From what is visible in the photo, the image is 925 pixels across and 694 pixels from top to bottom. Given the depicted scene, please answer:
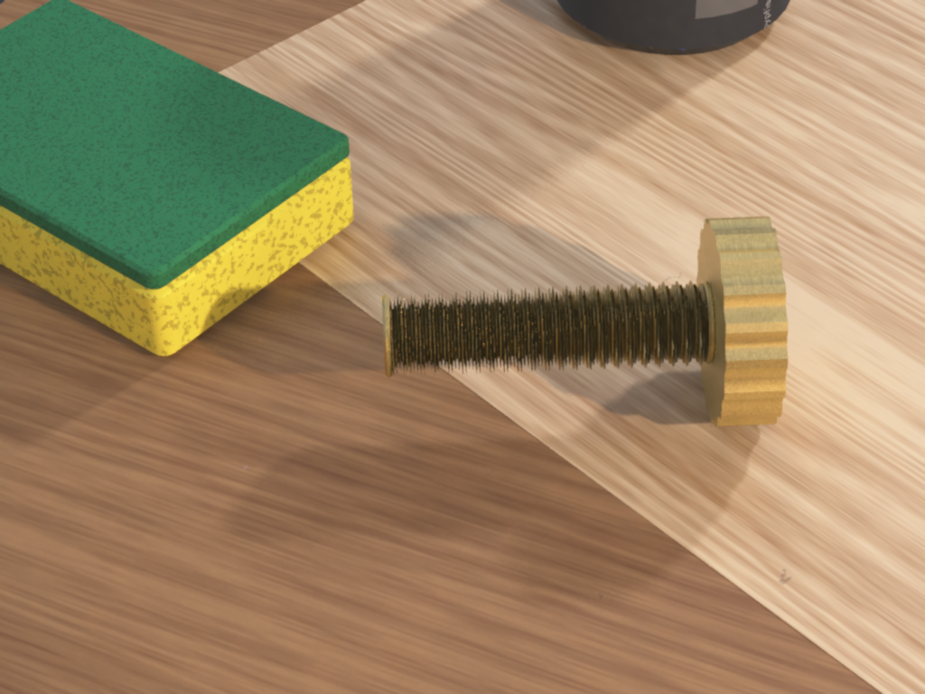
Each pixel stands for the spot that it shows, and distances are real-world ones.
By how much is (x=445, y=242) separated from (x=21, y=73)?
0.399 feet

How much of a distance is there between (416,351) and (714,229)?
7.3 centimetres

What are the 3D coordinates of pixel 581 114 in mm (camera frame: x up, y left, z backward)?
(65, -33, -594)

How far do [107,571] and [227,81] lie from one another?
0.15 meters

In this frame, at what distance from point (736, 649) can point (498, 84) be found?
21.4 centimetres

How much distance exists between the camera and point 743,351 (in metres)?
0.47

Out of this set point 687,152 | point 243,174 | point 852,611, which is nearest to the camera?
point 852,611

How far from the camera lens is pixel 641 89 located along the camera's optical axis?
602 mm

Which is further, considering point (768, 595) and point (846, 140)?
point (846, 140)

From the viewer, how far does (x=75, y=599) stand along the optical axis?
0.46m

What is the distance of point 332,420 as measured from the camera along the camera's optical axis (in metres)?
0.50

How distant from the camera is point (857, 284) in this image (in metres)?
0.54

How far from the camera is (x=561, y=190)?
568 mm

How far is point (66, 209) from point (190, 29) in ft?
0.42

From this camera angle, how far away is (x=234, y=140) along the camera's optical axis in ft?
1.77

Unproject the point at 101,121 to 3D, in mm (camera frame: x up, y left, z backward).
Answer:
(58, 93, -547)

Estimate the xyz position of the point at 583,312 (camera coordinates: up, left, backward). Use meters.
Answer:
(0.008, -0.027, -0.481)

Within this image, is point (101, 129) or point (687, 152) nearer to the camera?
point (101, 129)

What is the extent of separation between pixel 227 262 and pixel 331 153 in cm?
4.1

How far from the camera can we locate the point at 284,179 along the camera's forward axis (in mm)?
527

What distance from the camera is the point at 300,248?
1.779 ft

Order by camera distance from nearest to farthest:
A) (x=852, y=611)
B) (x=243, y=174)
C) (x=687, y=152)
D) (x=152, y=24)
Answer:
(x=852, y=611), (x=243, y=174), (x=687, y=152), (x=152, y=24)
